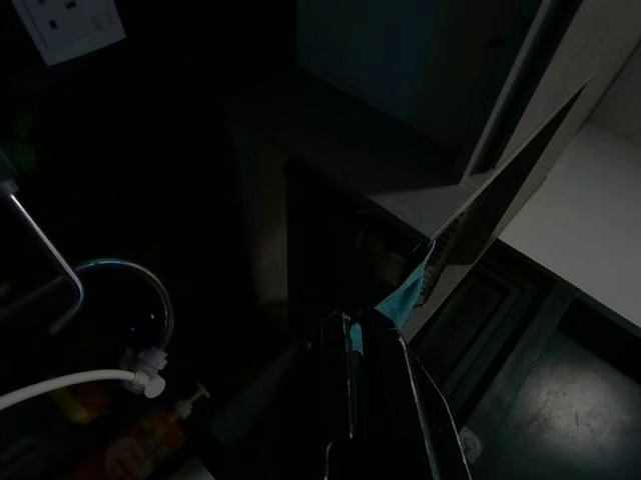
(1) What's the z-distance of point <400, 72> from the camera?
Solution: That's 404mm.
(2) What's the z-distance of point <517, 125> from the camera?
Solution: That's 345mm.
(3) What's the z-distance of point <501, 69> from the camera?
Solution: That's 312mm.
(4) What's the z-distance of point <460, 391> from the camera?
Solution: That's 960mm.
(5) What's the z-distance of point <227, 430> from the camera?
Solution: That's 835mm.
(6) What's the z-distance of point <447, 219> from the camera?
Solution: That's 367mm.
